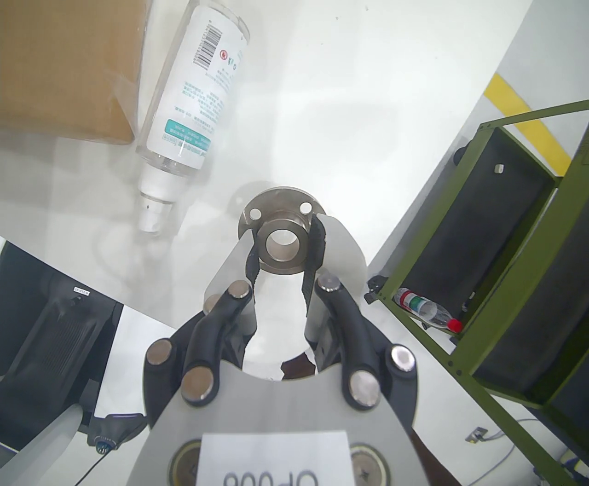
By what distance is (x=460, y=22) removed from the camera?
146 millimetres

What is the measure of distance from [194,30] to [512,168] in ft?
3.308

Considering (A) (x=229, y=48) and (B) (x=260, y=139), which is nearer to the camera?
(A) (x=229, y=48)

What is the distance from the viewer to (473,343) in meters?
0.439

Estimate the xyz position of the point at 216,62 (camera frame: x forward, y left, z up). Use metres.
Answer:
(0.120, 0.038, 0.098)

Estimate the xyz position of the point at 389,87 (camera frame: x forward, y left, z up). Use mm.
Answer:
(156, -78, 110)

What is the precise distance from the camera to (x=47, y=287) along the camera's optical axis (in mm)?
546

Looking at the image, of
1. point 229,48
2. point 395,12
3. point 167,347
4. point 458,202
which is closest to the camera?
point 167,347

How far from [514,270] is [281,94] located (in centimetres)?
58.5

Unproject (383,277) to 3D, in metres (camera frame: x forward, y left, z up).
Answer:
(0.896, -0.407, -0.172)

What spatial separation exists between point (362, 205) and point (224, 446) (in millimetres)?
167

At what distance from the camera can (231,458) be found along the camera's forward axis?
4.4 centimetres

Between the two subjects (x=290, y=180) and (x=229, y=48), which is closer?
(x=229, y=48)

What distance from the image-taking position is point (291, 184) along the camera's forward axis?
170 millimetres

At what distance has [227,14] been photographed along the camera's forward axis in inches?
4.41

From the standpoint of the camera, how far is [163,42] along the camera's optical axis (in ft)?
0.465

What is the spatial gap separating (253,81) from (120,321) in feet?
1.922

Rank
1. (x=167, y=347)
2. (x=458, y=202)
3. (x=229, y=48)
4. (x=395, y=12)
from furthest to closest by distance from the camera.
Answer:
1. (x=458, y=202)
2. (x=395, y=12)
3. (x=229, y=48)
4. (x=167, y=347)

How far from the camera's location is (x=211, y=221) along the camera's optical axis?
6.86 inches

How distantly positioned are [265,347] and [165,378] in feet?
0.510

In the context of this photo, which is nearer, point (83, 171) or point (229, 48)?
point (229, 48)

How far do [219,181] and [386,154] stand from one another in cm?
13.0

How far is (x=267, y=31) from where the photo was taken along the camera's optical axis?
5.65 inches
